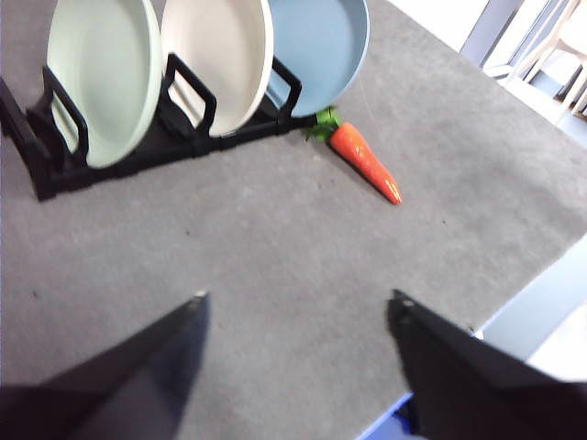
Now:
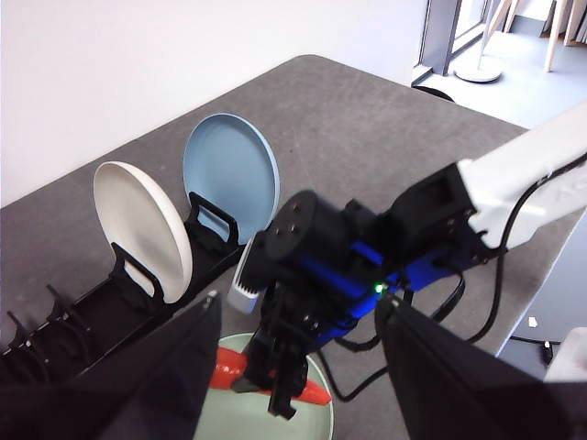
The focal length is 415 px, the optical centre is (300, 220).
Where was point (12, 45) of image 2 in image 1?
out of view
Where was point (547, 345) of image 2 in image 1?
hidden
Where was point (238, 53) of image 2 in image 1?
out of view
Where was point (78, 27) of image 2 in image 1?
out of view
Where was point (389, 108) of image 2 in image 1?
[448, 69]
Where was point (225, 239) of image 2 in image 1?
[278, 106]
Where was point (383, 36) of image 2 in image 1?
[442, 19]
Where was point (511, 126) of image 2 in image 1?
[554, 126]
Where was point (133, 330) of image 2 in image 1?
[168, 146]
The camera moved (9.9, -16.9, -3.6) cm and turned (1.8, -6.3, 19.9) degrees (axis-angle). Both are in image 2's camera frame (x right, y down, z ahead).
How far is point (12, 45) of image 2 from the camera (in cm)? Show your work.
Match in image 1: out of view, so can't triangulate
Depth by eye ≈ 65.5 cm
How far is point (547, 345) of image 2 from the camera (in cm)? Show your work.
Match in image 1: hidden, so can't triangulate
Depth by eye ≈ 135.6 cm
